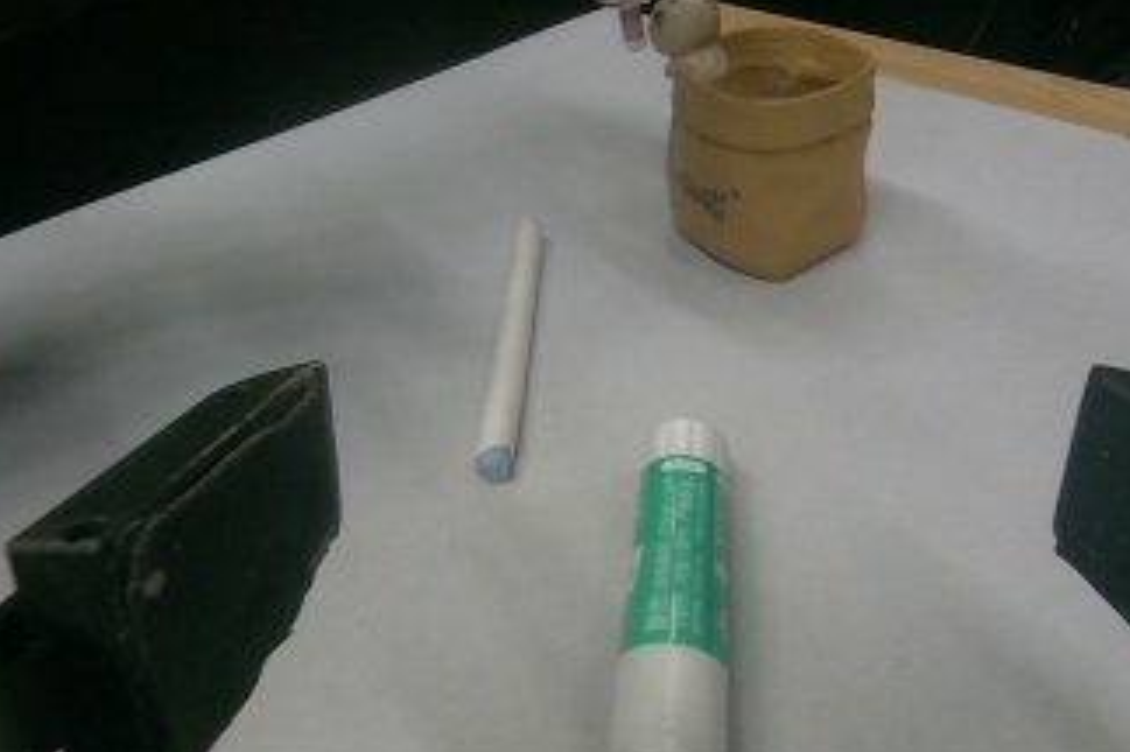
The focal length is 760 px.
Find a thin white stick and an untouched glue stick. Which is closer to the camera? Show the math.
Thin white stick: at (519, 316), depth ≈ 29.6 cm
Untouched glue stick: at (666, 736), depth ≈ 15.4 cm
Depths: 15.4 < 29.6
Closer: untouched glue stick
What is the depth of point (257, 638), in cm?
7.3
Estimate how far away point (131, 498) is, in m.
0.061
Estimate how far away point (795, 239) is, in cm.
29.1
